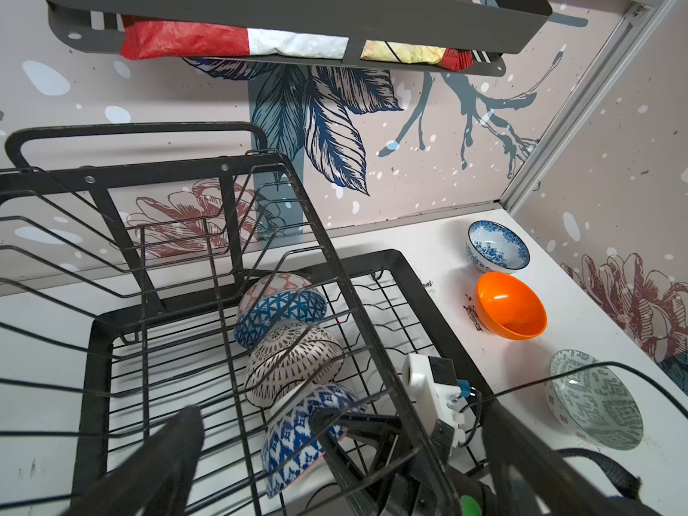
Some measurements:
Less than 10 centimetres between the lens and the lattice bowl located at (290, 361)? Answer in JSON.
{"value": false}
Between the dish rack located at (395, 261) and the triangle bowl located at (282, 312), what's closest to the camera? Answer in JSON.
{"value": "triangle bowl"}
Which one's further back, the blue-and-orange bowl located at (299, 439) or the orange bowl located at (511, 308)? Answer in JSON.
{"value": "orange bowl"}
Does the surface at (595, 109) sit beyond the 40 centimetres mark from the camera? Answer in JSON.
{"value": true}
